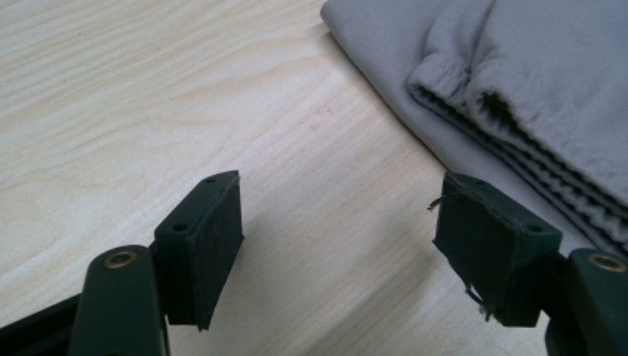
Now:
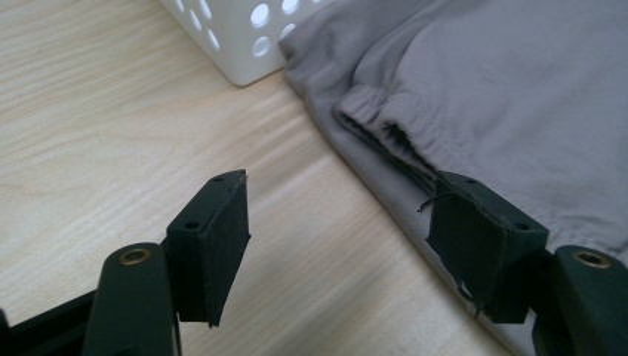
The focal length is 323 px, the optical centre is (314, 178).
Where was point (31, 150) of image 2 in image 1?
[81, 139]
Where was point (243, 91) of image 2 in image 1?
[299, 67]
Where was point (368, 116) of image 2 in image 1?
[449, 88]
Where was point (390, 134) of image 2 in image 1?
[483, 107]
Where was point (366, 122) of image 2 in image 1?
[448, 95]
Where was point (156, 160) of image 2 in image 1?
[212, 146]
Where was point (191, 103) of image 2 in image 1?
[245, 82]
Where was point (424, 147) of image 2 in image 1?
[529, 120]
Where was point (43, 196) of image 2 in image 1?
[97, 188]
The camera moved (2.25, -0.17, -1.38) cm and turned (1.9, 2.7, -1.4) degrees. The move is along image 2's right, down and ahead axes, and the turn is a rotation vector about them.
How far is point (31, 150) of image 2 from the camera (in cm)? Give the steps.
Same point in image 1: (81, 139)
Lens distortion: small
Without the rotation = (81, 139) rotated by (-1.9, -2.7, 1.4) degrees = (59, 143)
Parallax in x = 59 - 31 = 28 px
Pixels from centre = 59 - 314 = -255 px
Depth = (focal length * move right - pixels from centre * move ahead) / parallax = (323 * 2.25 - (-255) * (-1.38)) / 28 = (726.75 - 351.9) / 28 = 374.85 / 28 = 13.4 cm
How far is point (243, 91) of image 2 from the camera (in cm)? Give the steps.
Same point in image 1: (299, 67)
Lens distortion: small
Without the rotation = (299, 67) rotated by (-1.9, -2.7, 1.4) degrees = (287, 78)
Parallax in x = 287 - 243 = 44 px
Pixels from centre = 287 - 314 = -27 px
Depth = (focal length * move right - pixels from centre * move ahead) / parallax = (323 * 2.25 - (-27) * (-1.38)) / 44 = (726.75 - 37.26) / 44 = 689.49 / 44 = 15.7 cm
